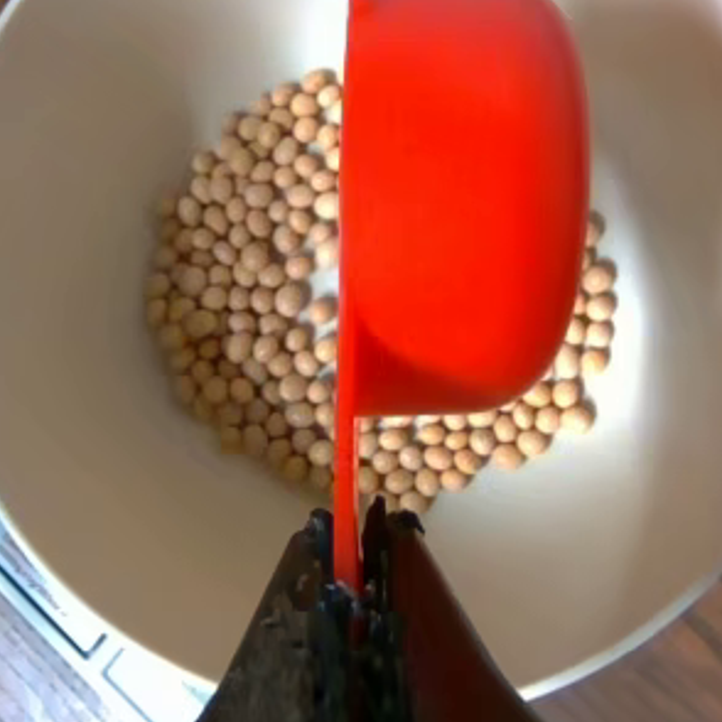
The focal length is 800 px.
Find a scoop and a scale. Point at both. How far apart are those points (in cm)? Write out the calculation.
Scoop: pixel (467, 138), depth ≈ 9.2 cm
Scale: pixel (155, 703), depth ≈ 23.6 cm
Difference across the image ≈ 15.4 cm
Depth difference = 23.6 - 9.2 = 14.4 cm
Straight-line distance = sqrt(difference across the image^2 + depth difference^2) = sqrt(15.4^2 + 14.4^2) = 21.1 cm
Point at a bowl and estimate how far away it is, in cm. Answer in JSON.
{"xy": [178, 3], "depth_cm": 18.1}
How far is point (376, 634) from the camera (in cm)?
7.1
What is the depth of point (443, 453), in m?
0.20
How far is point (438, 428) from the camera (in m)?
0.20
